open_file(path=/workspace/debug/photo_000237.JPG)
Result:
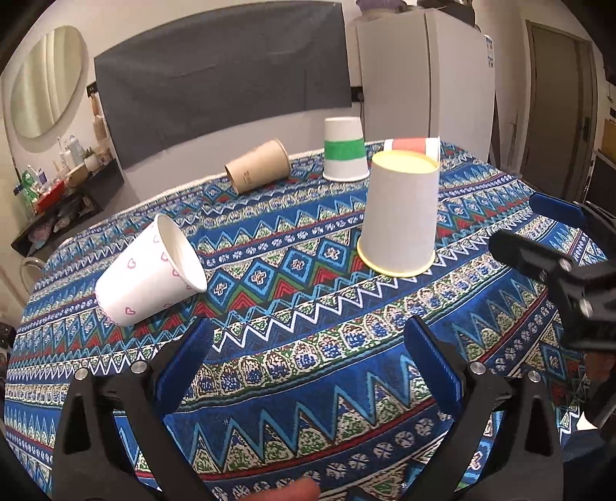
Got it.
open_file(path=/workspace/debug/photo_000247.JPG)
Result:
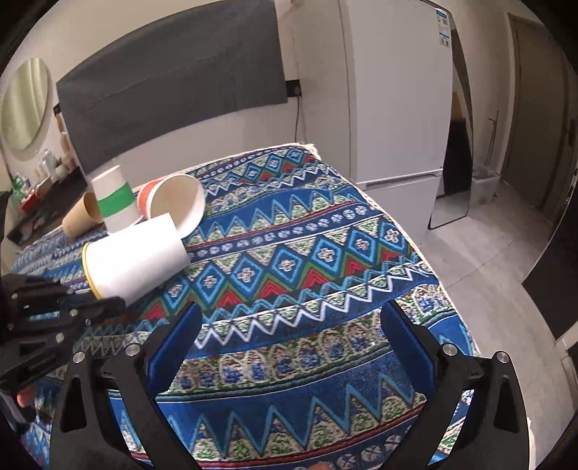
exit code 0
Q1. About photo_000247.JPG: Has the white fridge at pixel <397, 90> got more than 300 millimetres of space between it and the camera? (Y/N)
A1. Y

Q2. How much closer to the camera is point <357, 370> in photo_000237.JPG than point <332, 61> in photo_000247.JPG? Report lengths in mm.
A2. 407 millimetres

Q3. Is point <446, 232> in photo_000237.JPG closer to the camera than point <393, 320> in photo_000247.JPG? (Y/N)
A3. N

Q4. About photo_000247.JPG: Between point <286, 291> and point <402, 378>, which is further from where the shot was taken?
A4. point <286, 291>

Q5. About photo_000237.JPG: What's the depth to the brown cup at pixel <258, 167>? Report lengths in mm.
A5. about 324 millimetres

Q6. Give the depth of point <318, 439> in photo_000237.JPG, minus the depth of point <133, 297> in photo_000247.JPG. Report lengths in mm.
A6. -46 millimetres

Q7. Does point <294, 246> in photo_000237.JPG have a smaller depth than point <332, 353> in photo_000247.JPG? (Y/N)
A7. N

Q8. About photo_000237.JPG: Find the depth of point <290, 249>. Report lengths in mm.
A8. about 237 millimetres

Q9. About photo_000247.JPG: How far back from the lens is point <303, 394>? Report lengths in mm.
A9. about 115 millimetres

